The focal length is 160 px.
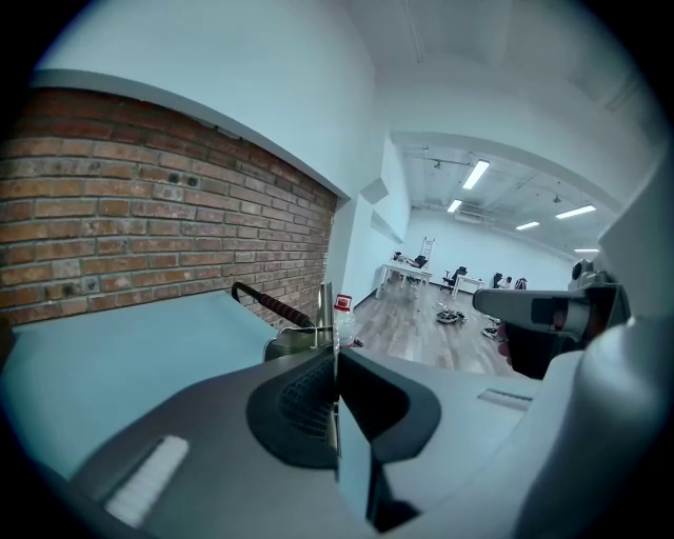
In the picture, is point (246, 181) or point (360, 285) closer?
point (246, 181)

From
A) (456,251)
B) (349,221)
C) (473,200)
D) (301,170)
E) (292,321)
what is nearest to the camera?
(292,321)

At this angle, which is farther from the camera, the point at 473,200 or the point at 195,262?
the point at 473,200

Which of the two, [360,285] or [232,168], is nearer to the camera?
[232,168]

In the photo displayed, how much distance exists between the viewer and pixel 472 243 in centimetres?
453.3

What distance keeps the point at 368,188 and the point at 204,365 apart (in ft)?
4.688

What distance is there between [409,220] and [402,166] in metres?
2.742

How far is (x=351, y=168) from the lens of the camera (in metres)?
1.106

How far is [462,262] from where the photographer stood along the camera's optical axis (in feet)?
15.434

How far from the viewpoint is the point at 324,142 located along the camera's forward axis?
77.2 cm

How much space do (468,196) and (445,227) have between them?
1395mm

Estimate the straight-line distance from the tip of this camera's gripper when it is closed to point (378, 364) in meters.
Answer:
0.033

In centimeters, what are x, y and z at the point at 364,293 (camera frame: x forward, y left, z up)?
(286.5, -52.5, -43.8)

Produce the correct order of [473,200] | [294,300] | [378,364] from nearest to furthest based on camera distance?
1. [378,364]
2. [294,300]
3. [473,200]

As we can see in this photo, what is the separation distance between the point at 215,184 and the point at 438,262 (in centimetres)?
610.6

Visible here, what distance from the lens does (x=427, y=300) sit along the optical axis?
142.88 inches

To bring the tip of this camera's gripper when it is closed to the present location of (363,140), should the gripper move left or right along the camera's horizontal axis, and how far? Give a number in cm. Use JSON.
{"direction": "right", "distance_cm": 22.8}

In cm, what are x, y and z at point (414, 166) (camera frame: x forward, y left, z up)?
(304.7, -178.7, 235.6)

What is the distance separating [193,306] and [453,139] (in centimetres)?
204.0

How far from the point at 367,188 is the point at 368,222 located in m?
0.380

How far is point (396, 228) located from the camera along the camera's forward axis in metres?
3.380

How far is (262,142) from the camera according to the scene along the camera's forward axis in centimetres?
52.1

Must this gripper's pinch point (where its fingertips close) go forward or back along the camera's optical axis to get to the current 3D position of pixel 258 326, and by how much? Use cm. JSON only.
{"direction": "forward", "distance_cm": 34.0}

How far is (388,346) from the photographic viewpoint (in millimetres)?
1646

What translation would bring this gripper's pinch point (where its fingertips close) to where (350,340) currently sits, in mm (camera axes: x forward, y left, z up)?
(880, -83, -417)

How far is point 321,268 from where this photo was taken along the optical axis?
53.42 inches

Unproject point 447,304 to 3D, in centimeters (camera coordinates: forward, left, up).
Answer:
(348.4, -279.4, -89.5)
